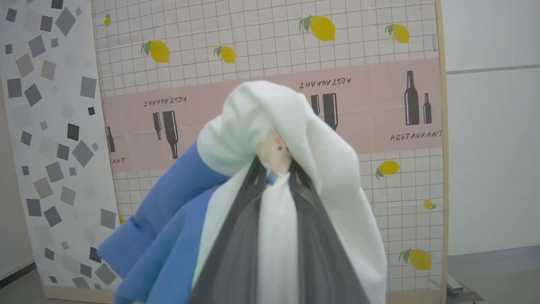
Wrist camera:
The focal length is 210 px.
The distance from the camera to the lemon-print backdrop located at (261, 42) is 74.3 cm.
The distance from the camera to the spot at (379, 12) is 70.3 cm.
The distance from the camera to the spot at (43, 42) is 81.6 cm.
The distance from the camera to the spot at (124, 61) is 79.3 cm.
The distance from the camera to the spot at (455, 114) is 85.2 cm.
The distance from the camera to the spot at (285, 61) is 74.2 cm.
